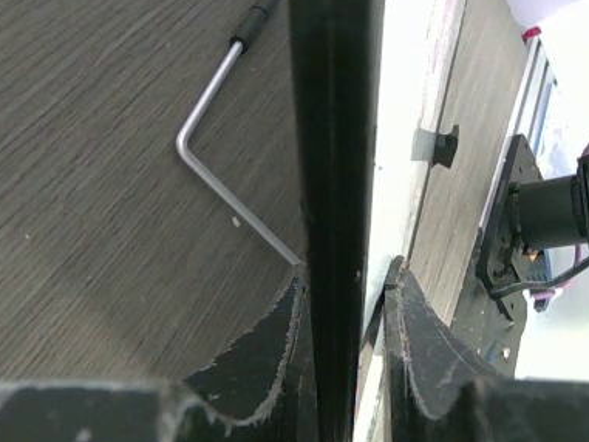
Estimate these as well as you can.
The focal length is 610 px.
Depth to the point at (475,260), please. Use metres. Just the number.
0.476
Which would the camera see as farther away: the point at (19,204) or the point at (476,286)?
point at (476,286)
is the point at (586,186) further away than 0.3 m from cam
yes
Camera-to-point at (68,371) range (metres)? Just the number.
0.213
What's the depth to the point at (51,36) (metres)? Just the number.
0.227
Give me the depth of the point at (30,113). Use metres. Just the number.
0.217
